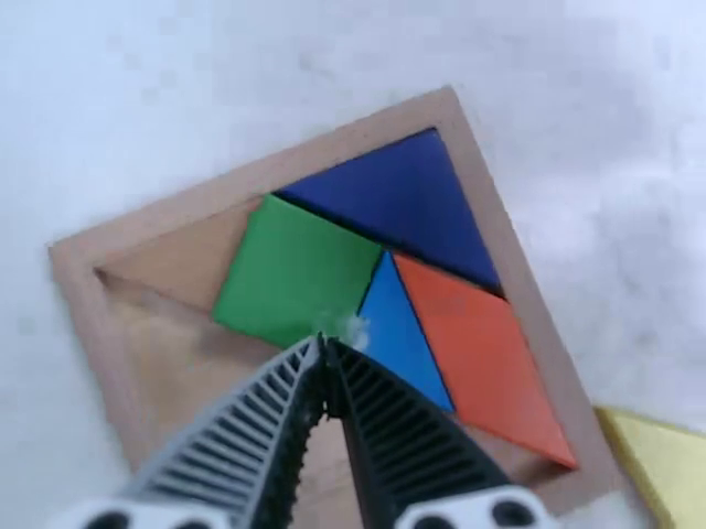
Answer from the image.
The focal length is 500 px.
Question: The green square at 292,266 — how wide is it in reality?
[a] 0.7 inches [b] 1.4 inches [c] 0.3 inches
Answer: [b]

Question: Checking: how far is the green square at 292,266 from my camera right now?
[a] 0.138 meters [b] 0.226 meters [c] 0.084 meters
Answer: [a]

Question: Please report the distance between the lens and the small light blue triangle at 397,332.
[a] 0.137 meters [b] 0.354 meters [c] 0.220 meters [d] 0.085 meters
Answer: [a]

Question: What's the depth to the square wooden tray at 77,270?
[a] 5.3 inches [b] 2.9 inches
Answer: [a]

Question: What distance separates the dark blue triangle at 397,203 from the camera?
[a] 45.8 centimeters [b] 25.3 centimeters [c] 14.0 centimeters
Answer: [c]

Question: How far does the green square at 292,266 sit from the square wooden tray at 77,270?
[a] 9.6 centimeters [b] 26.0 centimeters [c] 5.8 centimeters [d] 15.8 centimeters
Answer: [c]

